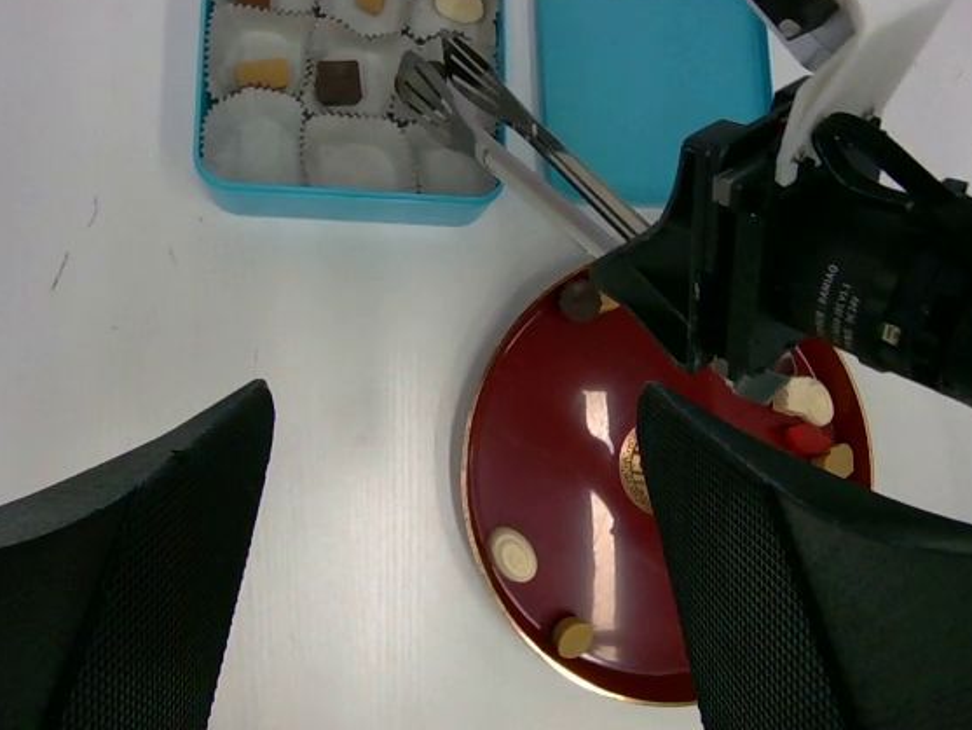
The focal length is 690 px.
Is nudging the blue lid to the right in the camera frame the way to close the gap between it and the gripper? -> No.
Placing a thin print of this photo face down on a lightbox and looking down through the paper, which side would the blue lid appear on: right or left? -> Left.
